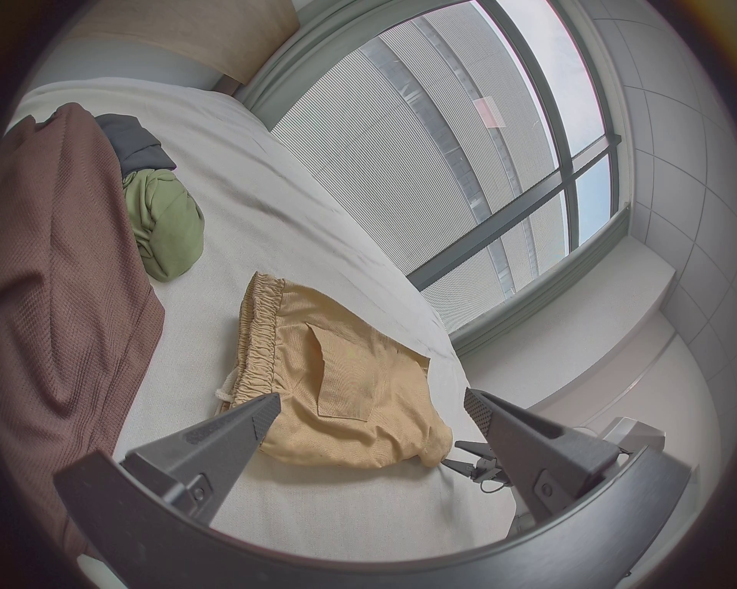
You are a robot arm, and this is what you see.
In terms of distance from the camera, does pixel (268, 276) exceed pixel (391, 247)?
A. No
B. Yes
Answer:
A
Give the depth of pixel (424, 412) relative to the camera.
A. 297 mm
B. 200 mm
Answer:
A
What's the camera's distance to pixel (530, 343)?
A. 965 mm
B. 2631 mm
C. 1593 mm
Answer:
C
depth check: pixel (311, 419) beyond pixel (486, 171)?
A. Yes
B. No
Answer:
B
